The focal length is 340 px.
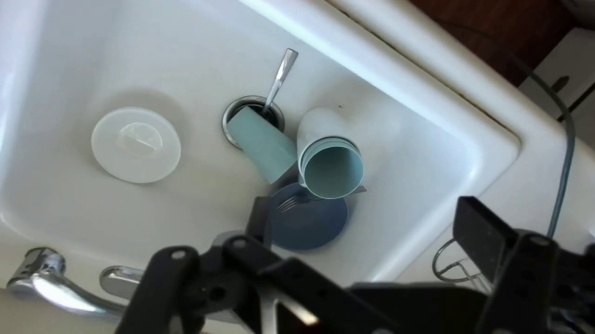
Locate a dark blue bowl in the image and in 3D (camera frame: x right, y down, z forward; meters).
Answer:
(311, 224), at (0.025, 0.121, 0.728)

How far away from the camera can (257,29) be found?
21.15 inches

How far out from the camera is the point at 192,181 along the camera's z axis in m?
0.670

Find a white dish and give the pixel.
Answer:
(135, 144)

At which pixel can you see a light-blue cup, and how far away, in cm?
(262,144), 58.3 cm

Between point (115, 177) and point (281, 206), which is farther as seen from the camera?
point (281, 206)

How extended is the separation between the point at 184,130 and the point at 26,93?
261 mm

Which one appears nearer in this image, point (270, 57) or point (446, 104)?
point (446, 104)

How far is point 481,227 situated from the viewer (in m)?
0.137

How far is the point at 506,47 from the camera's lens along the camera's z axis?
1.325 meters

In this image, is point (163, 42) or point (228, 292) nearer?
point (228, 292)

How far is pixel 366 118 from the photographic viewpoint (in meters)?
0.640

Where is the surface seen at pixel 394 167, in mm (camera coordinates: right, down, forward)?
(181, -2, 653)

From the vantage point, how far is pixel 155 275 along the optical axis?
0.098 meters

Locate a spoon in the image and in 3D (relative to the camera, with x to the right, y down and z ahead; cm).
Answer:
[281,76], at (-3.1, -15.7, 58.1)

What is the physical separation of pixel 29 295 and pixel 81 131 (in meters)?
0.252

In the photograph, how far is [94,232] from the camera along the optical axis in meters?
0.517

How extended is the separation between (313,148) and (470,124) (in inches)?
8.22

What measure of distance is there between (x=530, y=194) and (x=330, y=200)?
0.337 m

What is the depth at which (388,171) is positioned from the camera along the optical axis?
26.00 inches

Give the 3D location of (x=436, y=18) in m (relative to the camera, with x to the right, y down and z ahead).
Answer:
(0.502, -0.552, 1.256)
